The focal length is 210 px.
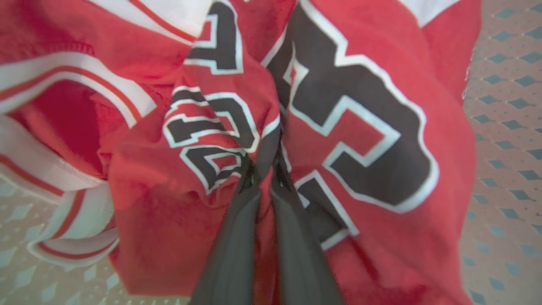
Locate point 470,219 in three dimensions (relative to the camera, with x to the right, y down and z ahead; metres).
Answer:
(0.118, 0.043, 0.117)

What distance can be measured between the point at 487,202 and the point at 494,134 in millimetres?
39

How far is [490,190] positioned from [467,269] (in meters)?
0.046

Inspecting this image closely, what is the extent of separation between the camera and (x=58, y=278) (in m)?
0.097

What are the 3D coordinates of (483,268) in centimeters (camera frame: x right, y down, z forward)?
(11.5, 6.6, 10.4)

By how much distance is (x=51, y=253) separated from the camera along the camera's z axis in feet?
0.335

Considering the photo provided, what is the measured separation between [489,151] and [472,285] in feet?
0.242

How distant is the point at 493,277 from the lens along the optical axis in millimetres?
100

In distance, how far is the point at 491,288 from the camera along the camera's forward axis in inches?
3.86

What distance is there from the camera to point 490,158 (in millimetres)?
111

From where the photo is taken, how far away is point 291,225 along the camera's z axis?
6.4 cm

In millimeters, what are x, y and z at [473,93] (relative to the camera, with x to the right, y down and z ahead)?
(120, -31, 117)

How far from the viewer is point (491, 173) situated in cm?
11.1

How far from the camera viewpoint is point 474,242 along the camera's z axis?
112 mm

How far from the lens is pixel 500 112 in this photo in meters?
0.106
